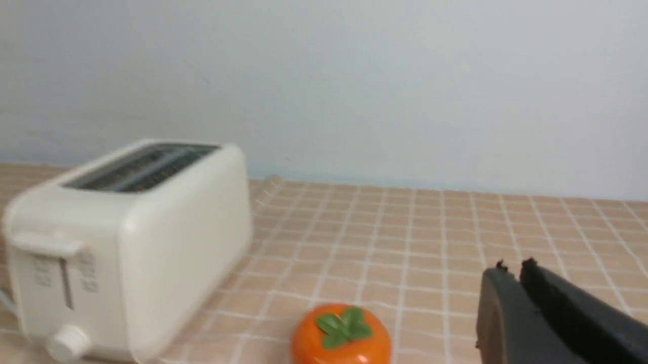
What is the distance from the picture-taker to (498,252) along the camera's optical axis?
0.60m

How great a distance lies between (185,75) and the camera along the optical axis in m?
0.84

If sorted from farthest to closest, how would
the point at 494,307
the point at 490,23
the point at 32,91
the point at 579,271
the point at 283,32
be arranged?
the point at 32,91 > the point at 283,32 > the point at 490,23 > the point at 579,271 > the point at 494,307

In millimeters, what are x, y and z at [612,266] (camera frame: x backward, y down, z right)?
(-564, 93, 341)

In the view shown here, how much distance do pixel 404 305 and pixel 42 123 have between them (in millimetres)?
855

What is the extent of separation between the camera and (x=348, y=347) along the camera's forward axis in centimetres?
36.8

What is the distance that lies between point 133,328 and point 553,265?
18.63 inches

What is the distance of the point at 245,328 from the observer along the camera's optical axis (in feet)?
1.54

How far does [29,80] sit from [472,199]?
2.895ft

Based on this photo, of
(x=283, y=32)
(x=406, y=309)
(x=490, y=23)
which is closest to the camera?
(x=406, y=309)

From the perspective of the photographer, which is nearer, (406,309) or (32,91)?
(406,309)

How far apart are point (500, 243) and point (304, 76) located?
1.388 feet

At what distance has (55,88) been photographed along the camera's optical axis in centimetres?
91.3

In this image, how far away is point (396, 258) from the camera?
593mm

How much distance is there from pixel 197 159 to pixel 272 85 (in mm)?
369

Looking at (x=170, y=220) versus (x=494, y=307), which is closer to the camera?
(x=494, y=307)

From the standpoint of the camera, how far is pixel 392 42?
742 millimetres

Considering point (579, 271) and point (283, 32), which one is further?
point (283, 32)

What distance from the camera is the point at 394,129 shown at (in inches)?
31.34

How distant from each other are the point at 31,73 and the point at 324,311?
849 mm

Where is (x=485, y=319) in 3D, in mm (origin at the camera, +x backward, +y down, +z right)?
(-100, 28, 33)

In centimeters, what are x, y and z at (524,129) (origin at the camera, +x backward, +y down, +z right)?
(-75.3, -10.0, 31.1)

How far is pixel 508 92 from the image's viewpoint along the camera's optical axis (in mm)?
736
